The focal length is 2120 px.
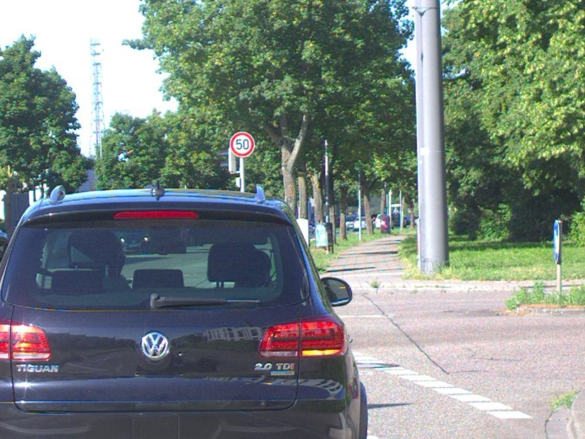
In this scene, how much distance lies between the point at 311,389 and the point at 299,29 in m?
49.7

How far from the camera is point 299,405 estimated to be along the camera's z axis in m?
8.54

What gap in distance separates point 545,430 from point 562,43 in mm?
28901

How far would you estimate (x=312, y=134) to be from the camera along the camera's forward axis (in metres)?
60.9

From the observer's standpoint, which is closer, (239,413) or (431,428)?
(239,413)

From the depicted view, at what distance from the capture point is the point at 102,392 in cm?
854

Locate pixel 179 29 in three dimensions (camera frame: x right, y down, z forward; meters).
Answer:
(-3.14, -5.26, 59.14)

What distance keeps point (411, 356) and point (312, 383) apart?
1414cm

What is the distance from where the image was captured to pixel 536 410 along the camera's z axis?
54.4 feet

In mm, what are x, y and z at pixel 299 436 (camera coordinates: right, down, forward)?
(28, 861, 8484)

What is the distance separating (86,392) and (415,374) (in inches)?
457

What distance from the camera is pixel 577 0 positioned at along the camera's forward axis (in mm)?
40479

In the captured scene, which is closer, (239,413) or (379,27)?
(239,413)

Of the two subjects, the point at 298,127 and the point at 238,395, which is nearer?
the point at 238,395

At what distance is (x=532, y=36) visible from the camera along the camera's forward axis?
4308 cm

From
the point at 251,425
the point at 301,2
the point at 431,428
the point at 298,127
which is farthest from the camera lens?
the point at 298,127

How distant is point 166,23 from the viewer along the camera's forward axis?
60.4m

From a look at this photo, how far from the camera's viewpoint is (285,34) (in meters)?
58.6

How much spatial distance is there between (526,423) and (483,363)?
20.0ft

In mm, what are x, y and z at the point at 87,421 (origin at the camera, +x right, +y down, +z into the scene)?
(-821, 807, 8481)

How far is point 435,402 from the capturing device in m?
17.2

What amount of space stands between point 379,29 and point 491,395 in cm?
4133

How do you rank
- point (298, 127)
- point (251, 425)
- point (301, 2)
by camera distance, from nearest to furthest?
point (251, 425)
point (301, 2)
point (298, 127)
